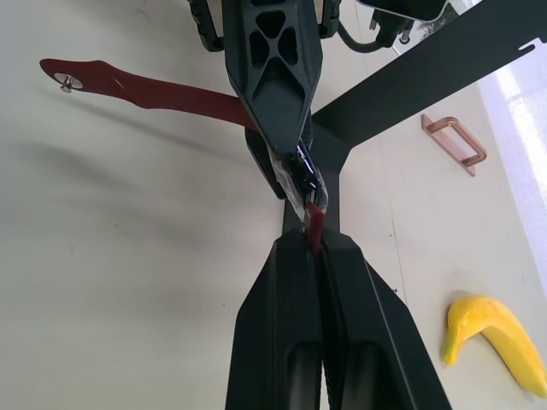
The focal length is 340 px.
Of the two, pixel (x=441, y=293) and pixel (x=531, y=258), the one nearest the camera is pixel (x=441, y=293).
From the lens, pixel (x=189, y=224) is about 18.4 centimetres away.
Measured from the camera, the farther of pixel (x=444, y=171) and pixel (x=296, y=149) is pixel (x=444, y=171).
The photo places pixel (x=19, y=339) at a depth of 12.6 centimetres.
Pixel (x=155, y=223) is at a depth of 17.3 centimetres.
